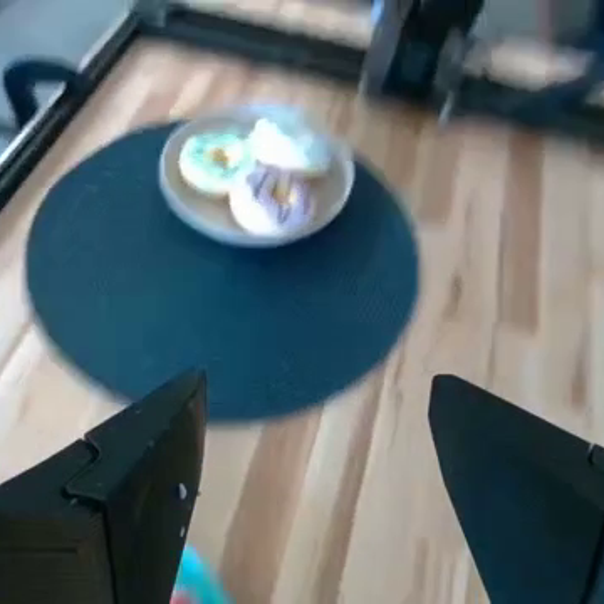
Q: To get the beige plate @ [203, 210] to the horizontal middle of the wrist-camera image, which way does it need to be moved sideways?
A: Right.
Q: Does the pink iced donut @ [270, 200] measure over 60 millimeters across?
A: Yep.
